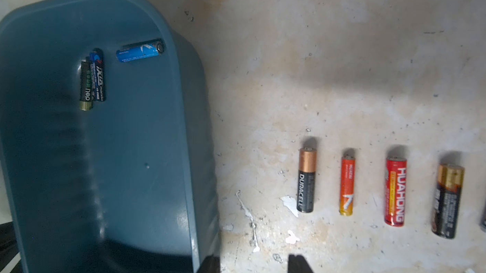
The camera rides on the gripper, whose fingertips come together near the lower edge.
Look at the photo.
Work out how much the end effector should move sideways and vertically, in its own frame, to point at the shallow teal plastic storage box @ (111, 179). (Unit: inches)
5.6 inches to the left, 2.1 inches down.
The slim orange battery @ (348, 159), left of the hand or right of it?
Right.
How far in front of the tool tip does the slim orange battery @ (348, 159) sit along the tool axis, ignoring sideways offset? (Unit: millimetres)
91 millimetres.
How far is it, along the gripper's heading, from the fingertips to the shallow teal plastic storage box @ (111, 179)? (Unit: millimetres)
133 millimetres.
